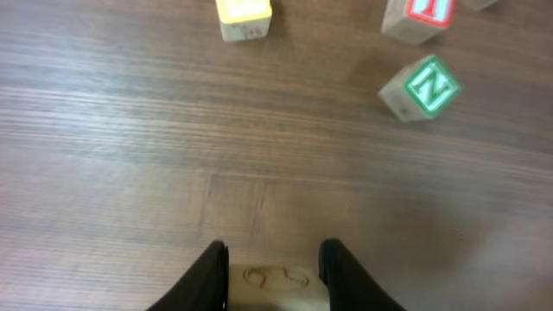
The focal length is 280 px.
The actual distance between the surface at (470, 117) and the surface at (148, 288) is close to 264 mm.
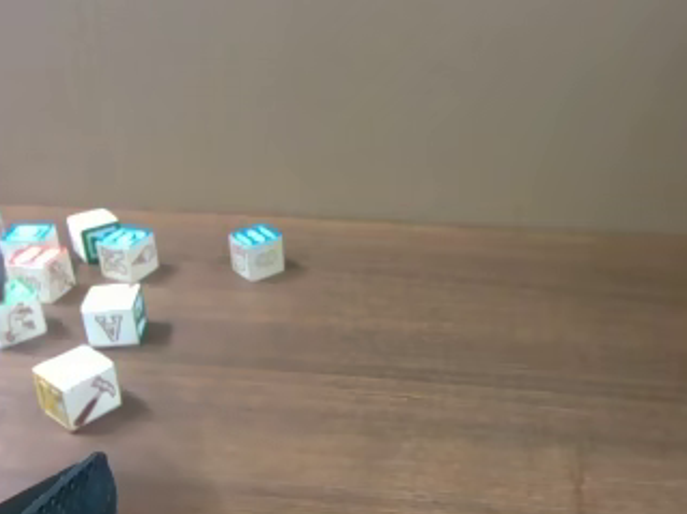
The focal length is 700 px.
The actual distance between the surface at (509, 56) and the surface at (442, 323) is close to 238 mm.
